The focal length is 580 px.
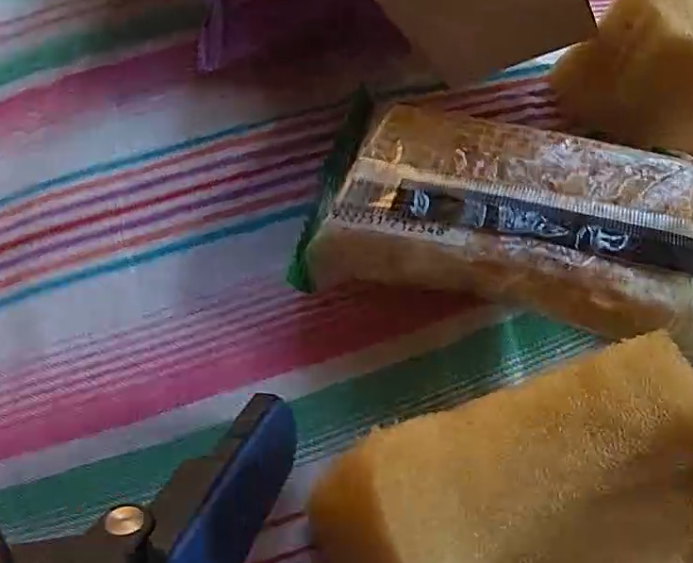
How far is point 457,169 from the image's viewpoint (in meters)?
0.13

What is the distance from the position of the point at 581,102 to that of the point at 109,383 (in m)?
0.16

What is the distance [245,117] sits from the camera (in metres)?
0.17

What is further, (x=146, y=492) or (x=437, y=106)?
(x=437, y=106)

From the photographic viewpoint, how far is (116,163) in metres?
0.16

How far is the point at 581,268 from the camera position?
115 millimetres

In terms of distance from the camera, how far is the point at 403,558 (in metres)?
0.07

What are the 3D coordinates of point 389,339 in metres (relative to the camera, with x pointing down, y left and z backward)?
(0.014, -0.011, -0.143)

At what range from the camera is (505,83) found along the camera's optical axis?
177 millimetres

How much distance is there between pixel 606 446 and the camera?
9.1cm

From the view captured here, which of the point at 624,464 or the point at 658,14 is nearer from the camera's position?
the point at 624,464

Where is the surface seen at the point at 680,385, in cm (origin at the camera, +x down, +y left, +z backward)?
(2.1, -6.3, -9.7)

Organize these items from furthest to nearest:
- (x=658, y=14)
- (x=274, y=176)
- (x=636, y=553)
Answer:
(x=274, y=176), (x=658, y=14), (x=636, y=553)

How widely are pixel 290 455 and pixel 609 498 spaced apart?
6.4 cm

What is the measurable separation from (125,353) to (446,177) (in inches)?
3.54

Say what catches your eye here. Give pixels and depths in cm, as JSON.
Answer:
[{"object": "striped cloth", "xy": [32, 192], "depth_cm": 15.2}]

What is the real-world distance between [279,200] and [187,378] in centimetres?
5.3

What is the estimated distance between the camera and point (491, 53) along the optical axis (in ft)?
0.52
